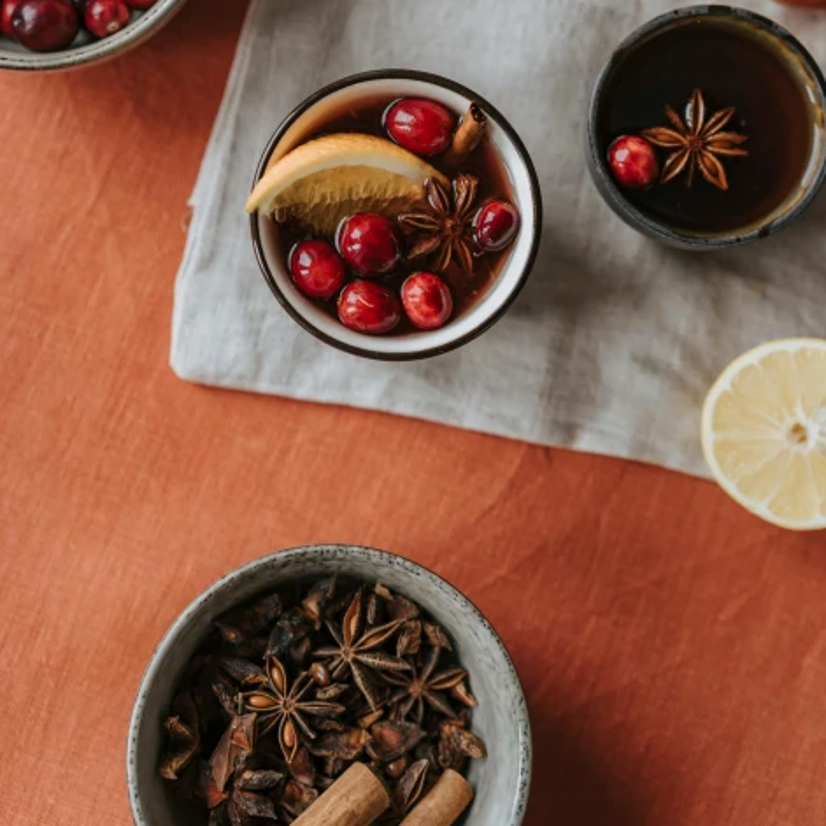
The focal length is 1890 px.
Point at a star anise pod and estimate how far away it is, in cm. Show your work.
Pixel: (360, 651)
Edge pixels: (349, 602), (377, 704)
Size in the image = sqrt((377 - 349)^2 + (704 - 602)^2) = 106 px
Physical size: about 3.1 cm
Distance from the camera = focal length * physical size / size in the image = 1890 * 3.1 / 106 = 55.3 cm
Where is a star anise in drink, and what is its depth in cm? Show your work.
Pixel: (697, 142)
Edge pixels: (646, 128), (746, 155)
Size in the image = sqrt((746 - 646)^2 + (155 - 128)^2) = 104 px
Physical size: about 3.1 cm
Distance from the camera = focal length * physical size / size in the image = 1890 * 3.1 / 104 = 56.3 cm
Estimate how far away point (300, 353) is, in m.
0.580
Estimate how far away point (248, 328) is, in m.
0.580
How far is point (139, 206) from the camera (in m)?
0.588
